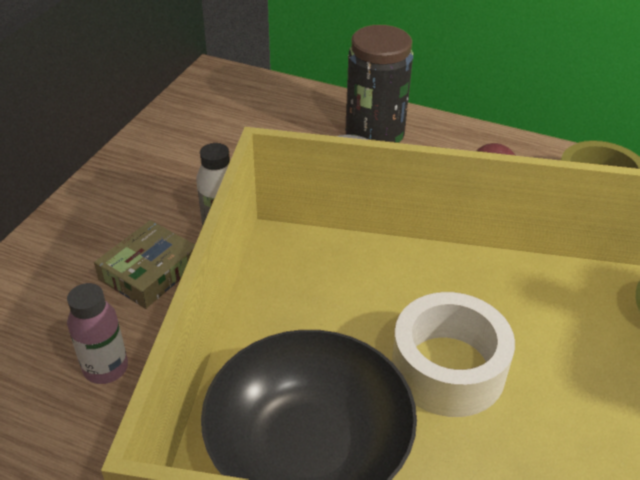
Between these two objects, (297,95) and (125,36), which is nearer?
(125,36)

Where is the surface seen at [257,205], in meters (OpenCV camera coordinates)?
(-0.069, -0.038, 0.851)

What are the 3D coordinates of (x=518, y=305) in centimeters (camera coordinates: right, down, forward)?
(20.0, 6.6, 77.4)

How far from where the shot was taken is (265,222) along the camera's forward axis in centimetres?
86.2

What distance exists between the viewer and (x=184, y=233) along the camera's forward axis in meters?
0.851

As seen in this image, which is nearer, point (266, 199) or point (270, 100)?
point (266, 199)

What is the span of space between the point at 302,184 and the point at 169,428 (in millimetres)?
310

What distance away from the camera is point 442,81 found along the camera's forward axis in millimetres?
1305

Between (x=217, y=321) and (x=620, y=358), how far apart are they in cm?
38.4

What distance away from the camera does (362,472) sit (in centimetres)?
62.6

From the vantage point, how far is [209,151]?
0.782 meters

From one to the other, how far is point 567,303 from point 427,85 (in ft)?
2.099

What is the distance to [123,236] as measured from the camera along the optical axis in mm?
846

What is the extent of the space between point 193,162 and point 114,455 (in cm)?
49.4

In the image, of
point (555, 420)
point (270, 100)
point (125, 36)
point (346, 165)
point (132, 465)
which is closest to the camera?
point (132, 465)

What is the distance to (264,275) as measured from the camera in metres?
0.801

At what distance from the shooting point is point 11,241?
0.838 metres
